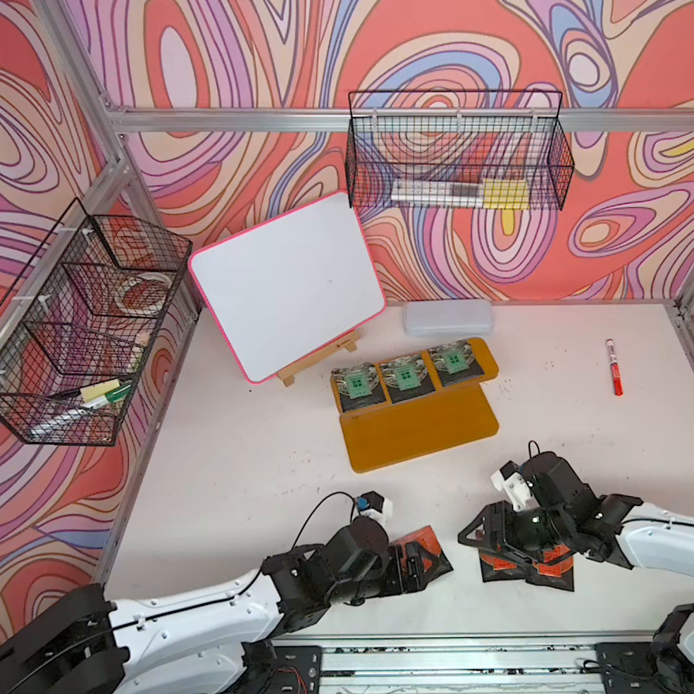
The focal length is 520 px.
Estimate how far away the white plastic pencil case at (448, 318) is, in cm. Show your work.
Real size ≈ 21.1 cm
Edges: (402, 318), (494, 318)
Apparent size = 494 - 402 = 92 px
Depth = focal length * real size / apparent size = 520 * 21.1 / 92 = 119.3 cm
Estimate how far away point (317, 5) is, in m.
0.802
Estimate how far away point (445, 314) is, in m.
1.211
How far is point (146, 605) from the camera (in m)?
0.488
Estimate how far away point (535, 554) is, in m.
0.769
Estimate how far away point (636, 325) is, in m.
1.198
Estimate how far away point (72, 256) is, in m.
0.789
